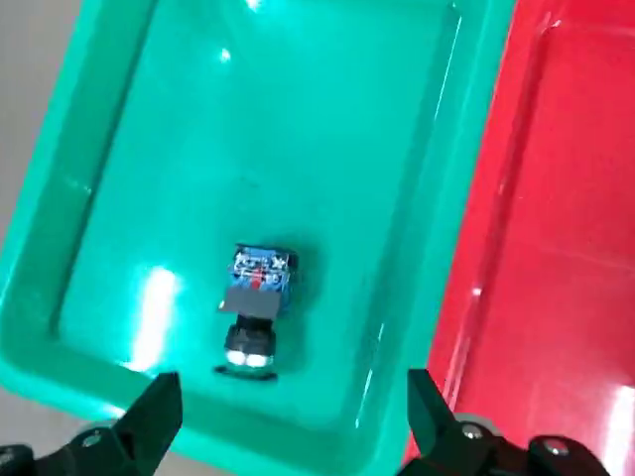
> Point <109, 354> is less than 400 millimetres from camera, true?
Yes
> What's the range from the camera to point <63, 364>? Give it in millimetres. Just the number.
247
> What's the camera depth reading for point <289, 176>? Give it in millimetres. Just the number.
251
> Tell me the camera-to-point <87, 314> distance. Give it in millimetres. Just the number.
259
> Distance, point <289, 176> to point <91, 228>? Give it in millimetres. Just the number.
143
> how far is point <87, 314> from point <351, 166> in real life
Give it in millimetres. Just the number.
203
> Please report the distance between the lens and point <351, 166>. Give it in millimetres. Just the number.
246
